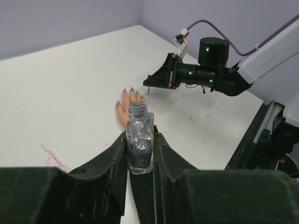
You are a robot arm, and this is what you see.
<question>Not the pixel distance, the real one: how far is the surface at 94,149 from the surface at 208,175? Use m.</question>
<answer>0.437</answer>
<question>Range to the surface at 53,51? Use m.</question>
<answer>0.651</answer>
<question>what is distance between the surface at 53,51 and the surface at 78,132
Use m.</question>
<answer>0.371</answer>
<question>Looking at this photo, what's the depth of the surface at 67,120? Use m.</question>
<answer>0.478</answer>
<question>Guess how far the surface at 78,132 is from the lens. Use m.</question>
<answer>0.462</answer>
<question>From this vantage point, how far off is the surface at 208,175? Use m.</question>
<answer>0.037</answer>
<question>Which of these is closer to the viewer: the surface at 157,44 or the surface at 94,149?</question>
<answer>surface at 94,149</answer>
